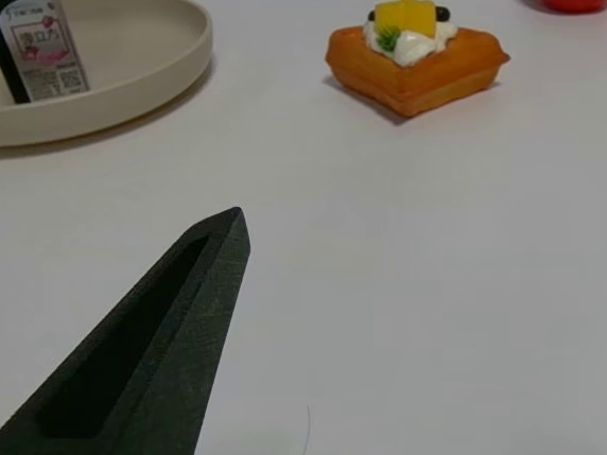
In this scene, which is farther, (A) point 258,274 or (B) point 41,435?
(A) point 258,274

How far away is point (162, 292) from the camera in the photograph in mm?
114

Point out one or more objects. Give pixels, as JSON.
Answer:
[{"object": "plate", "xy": [124, 64]}]

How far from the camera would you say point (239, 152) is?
424 millimetres

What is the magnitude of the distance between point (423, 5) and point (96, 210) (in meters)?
0.234

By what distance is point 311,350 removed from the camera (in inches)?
10.97

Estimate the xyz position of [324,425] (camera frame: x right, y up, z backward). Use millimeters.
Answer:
(8, -71, -247)

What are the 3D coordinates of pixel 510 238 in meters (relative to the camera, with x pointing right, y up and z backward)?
(0.099, -0.005, -0.321)

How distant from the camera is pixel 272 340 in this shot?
0.287 meters

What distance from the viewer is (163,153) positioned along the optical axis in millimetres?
435

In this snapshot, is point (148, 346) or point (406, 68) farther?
point (406, 68)

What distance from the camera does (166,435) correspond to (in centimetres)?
9.9

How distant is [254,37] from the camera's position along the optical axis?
0.582 meters

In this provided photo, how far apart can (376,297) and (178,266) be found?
0.189m

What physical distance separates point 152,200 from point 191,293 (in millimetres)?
286

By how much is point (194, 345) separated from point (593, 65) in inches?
17.60

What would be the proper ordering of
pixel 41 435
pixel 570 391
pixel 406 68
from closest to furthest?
pixel 41 435, pixel 570 391, pixel 406 68

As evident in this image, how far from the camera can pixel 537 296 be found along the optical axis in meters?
0.284
